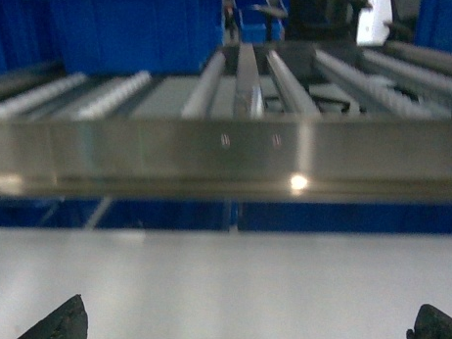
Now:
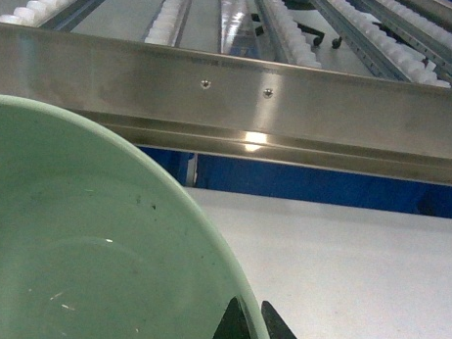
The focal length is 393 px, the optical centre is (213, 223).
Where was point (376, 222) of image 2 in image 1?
[401, 248]
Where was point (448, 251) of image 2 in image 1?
out of view
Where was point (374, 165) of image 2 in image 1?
[383, 192]
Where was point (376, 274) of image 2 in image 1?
[405, 293]
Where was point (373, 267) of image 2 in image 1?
[401, 288]
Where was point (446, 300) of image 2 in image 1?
out of view
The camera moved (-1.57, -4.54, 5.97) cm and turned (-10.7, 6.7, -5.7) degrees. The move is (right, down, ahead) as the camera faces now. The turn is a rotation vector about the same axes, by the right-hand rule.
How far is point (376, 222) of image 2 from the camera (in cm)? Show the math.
Same point in image 1: (401, 248)
Lens distortion: small
Without the rotation = (401, 248) rotated by (10.7, -6.7, 5.7) degrees = (348, 190)
Disparity in y = 190 - 222 = -32 px
Pixels from centre = 190 - 223 = -33 px
Depth = (focal length * move down - pixels from centre * move ahead) / disparity = (393 * (-4.54) - (-33) * 5.97) / (-32) = (-1784.22 - (-197.01)) / (-32) = -1587.21 / (-32) = 49.6 cm
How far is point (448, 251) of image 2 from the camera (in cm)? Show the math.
Same point in image 1: out of view, so can't triangulate
Estimated depth ≈ 48.9 cm
